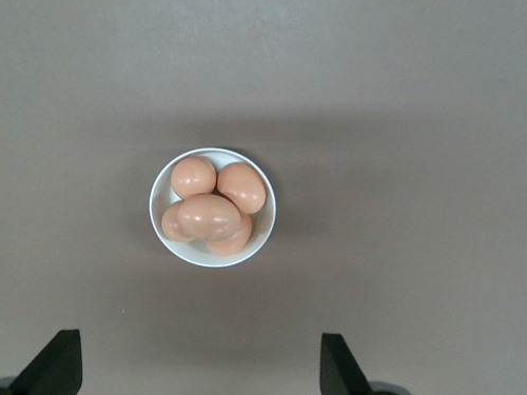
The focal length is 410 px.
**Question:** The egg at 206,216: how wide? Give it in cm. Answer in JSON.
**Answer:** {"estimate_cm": 5.5}

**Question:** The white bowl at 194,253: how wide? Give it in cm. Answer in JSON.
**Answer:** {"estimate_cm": 11.9}

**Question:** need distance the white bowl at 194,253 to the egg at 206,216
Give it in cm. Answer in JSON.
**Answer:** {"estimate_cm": 6.6}

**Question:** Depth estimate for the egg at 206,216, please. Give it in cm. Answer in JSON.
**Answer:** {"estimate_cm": 35.5}

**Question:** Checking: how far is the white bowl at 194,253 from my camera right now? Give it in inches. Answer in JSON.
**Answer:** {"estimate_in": 16.0}

